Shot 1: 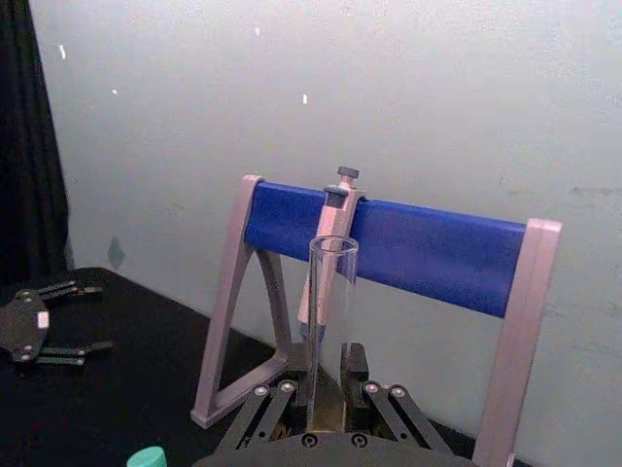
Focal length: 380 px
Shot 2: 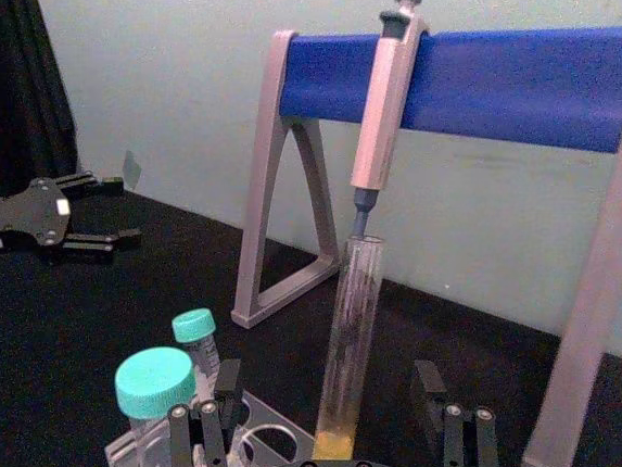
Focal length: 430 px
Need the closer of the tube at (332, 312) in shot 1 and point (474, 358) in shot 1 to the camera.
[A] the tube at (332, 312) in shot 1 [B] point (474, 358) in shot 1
[A]
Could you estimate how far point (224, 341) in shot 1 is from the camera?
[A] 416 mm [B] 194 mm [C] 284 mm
[A]
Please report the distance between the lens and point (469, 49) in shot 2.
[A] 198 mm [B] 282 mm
[B]
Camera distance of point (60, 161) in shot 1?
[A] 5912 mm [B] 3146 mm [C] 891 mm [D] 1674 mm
[C]
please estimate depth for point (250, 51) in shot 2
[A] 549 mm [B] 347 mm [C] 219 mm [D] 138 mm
[A]
